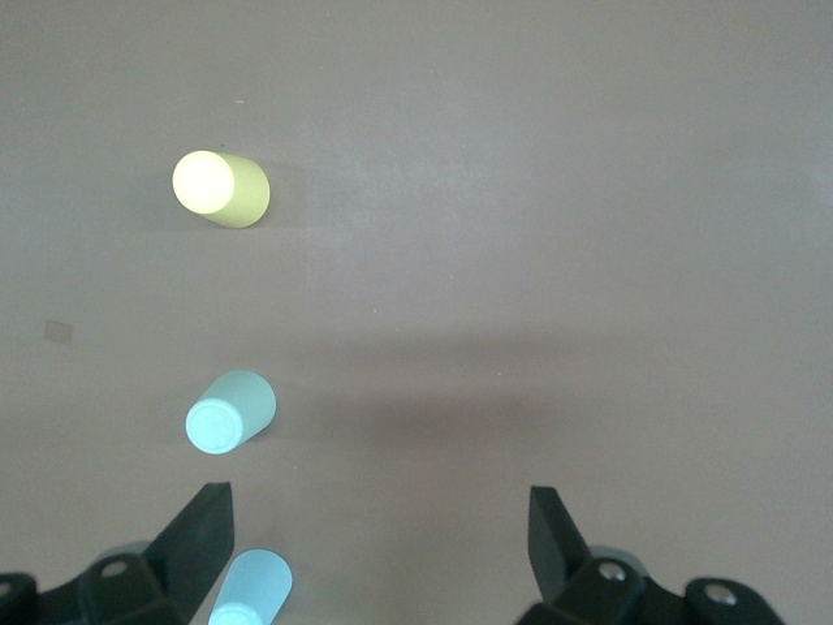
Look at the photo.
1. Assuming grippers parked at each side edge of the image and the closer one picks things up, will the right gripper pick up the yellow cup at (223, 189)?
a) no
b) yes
a
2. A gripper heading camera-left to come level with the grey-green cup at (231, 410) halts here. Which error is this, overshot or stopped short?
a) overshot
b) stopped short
b
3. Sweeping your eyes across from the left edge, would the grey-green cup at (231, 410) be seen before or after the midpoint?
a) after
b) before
b
